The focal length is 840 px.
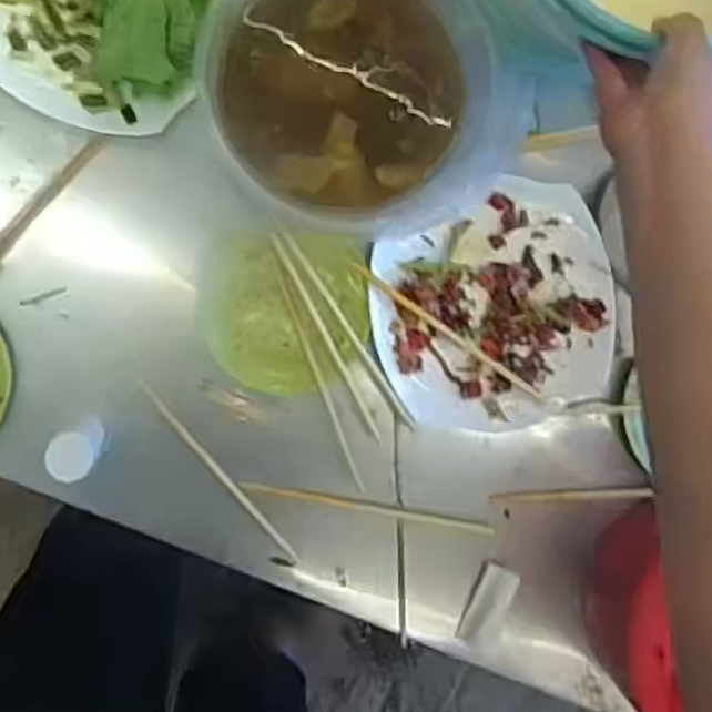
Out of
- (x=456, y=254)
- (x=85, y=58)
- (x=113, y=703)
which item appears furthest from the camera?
(x=113, y=703)

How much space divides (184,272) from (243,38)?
251mm

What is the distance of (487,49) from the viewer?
0.626m

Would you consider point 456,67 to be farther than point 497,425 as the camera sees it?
No

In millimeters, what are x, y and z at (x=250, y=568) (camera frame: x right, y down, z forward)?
(-89, 170, 750)

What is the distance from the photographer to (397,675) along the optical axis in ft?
4.342

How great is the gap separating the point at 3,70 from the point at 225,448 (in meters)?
0.356

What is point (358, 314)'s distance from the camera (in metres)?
0.714

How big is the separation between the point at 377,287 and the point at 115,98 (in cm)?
26.4

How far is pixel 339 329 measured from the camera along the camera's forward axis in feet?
2.341

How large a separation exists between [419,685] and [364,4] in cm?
102.0

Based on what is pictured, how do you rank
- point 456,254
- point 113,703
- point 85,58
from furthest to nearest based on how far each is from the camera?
point 113,703
point 456,254
point 85,58

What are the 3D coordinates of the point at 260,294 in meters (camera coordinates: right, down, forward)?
(-0.080, -0.054, 0.703)

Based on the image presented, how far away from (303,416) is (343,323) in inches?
3.35

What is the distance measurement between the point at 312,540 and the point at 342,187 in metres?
0.297

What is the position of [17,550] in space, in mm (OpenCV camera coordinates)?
(-467, 257, 1227)

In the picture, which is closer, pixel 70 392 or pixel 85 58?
pixel 85 58

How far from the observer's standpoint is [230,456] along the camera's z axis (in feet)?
2.416

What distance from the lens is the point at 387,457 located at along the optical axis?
744mm

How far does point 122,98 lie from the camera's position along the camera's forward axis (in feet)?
2.119

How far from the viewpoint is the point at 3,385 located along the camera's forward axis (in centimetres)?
67.7

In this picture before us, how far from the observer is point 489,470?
29.97 inches

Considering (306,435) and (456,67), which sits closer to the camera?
(456,67)
